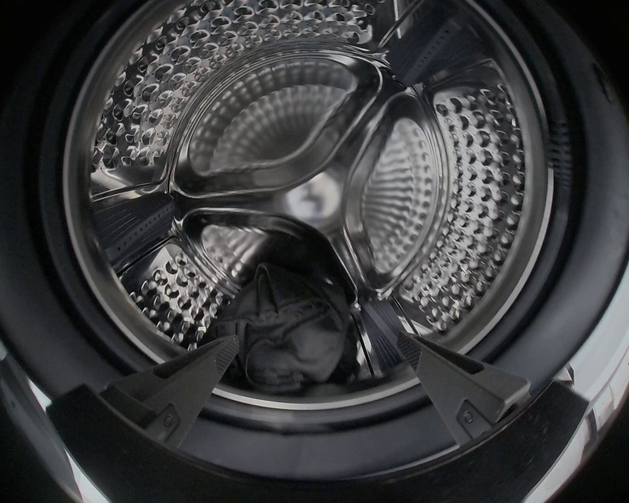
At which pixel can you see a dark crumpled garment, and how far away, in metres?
(288, 334), 0.184 metres

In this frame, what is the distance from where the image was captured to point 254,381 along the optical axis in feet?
0.468

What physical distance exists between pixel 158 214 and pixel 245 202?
5.06 inches

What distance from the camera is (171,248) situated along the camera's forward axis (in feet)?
0.787

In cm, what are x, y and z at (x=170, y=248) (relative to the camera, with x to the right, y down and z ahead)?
(-24.5, -0.6, 24.0)

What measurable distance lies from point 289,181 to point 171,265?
0.236 metres

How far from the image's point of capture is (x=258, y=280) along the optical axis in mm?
236

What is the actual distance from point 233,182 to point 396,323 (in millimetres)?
351

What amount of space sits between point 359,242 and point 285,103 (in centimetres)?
25.0

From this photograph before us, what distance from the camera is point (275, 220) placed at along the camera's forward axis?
10.17 inches

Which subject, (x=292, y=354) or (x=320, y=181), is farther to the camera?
(x=320, y=181)

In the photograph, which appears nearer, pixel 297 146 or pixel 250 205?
pixel 297 146

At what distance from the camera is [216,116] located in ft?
0.644

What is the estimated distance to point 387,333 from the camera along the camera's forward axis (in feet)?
0.786

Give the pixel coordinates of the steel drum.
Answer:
(458, 164)

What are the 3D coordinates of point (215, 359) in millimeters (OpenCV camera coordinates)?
(-51, 57, 73)

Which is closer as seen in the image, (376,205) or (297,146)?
(297,146)

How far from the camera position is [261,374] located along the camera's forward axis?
15.0cm

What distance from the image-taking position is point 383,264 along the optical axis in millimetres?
326
